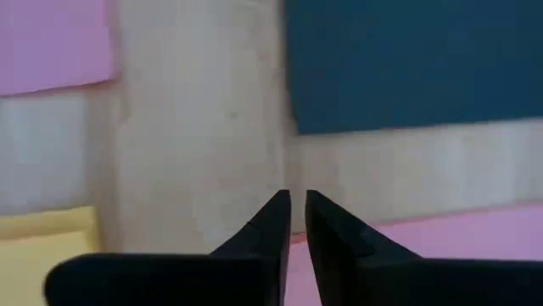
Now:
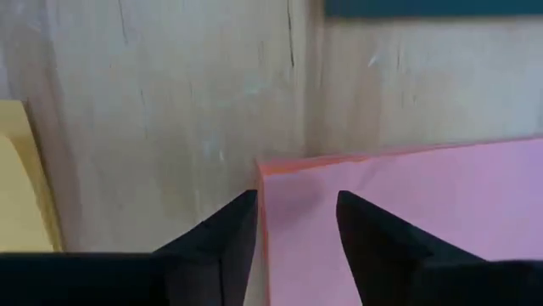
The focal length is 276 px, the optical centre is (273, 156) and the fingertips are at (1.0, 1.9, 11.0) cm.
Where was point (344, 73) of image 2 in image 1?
[311, 173]
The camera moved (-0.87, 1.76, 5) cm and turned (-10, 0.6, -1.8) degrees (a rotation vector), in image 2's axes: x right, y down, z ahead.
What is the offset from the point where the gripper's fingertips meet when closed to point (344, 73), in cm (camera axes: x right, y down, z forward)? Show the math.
In image 1: (311, 173)
Lens distortion: small
With the camera's turn undone = (311, 173) rotated by (10, -0.6, 1.8) degrees = (308, 126)
Parallax in y = 126 - 73 = 53 px
Pixels from centre = 126 - 156 = -30 px
Depth = (focal length * move down - pixels from centre * move ahead) / parallax = (276 * 1.76 - (-30) * 5) / 53 = (485.76 - (-150)) / 53 = 635.76 / 53 = 12.0 cm
Right of the camera = (x - centre x) * depth / focal length = (344 - 273) * 12.0 / 276 = 3.1 cm
Down from the camera = (y - centre y) * depth / focal length = (73 - 156) * 12.0 / 276 = -3.6 cm
From the fingertips = (right, down, depth) - fingertips = (3.1, -3.6, 12.0) - (1.0, 1.9, 11.0) = (2.1, -5.5, 1.0) cm
Would closing now pinch that exact spot? no
